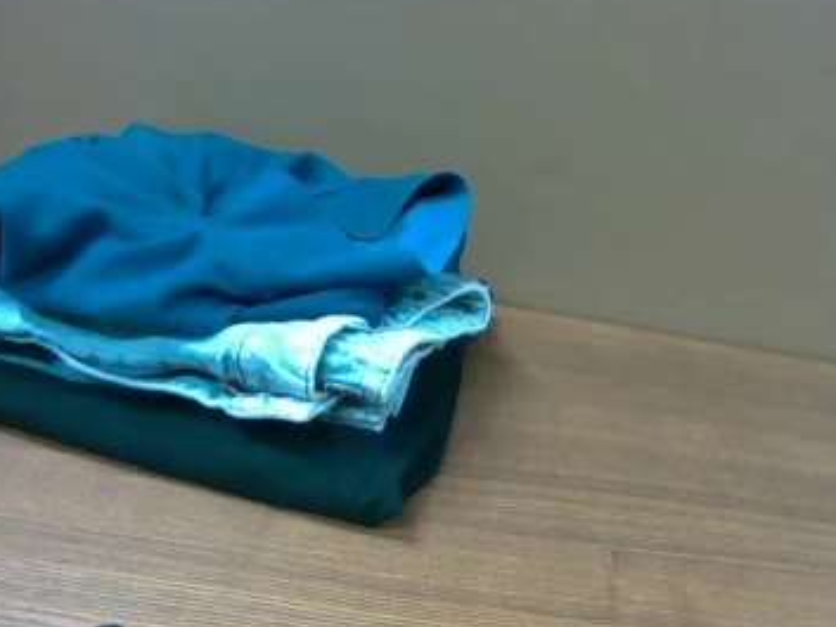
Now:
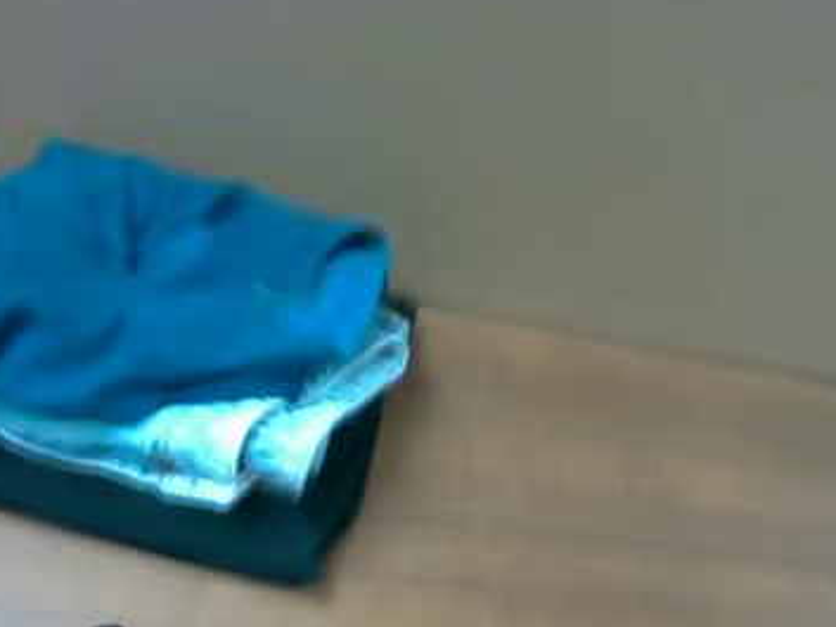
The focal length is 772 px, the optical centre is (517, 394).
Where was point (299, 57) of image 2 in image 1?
[377, 31]
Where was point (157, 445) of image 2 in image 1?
[228, 358]
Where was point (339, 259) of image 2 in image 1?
[420, 205]
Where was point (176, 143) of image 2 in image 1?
[253, 127]
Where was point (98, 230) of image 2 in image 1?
[175, 181]
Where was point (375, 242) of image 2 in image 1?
[458, 190]
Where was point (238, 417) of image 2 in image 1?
[316, 327]
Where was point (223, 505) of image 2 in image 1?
[299, 419]
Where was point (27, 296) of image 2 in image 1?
[104, 205]
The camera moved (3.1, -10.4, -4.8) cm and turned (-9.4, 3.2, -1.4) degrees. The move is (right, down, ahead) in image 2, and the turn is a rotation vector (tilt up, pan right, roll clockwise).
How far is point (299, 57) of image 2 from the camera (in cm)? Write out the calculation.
Match in image 1: (377, 31)
Lens distortion: small
With the camera's turn undone = (377, 31) rotated by (9.4, -3.2, 1.4) degrees = (327, -149)
Shift in y = -149 - 57 = -206 px
Pixels from centre = -149 - 394 = -543 px
Depth = (focal length * move down - pixels from centre * move ahead) / shift = (772 * (-10.4) - (-543) * (-4.8)) / (-206) = (-8028.8 - 2606.4) / (-206) = -10635.2 / (-206) = 51.6 cm
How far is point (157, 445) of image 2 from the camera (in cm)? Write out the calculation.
Match in image 1: (228, 358)
Lens distortion: small
With the camera's turn undone = (228, 358) rotated by (9.4, -3.2, 1.4) degrees = (173, 219)
Shift in y = 219 - 445 = -226 px
Pixels from centre = 219 - 394 = -175 px
Depth = (focal length * move down - pixels from centre * move ahead) / shift = (772 * (-10.4) - (-175) * (-4.8)) / (-226) = (-8028.8 - 840) / (-226) = -8868.8 / (-226) = 39.2 cm
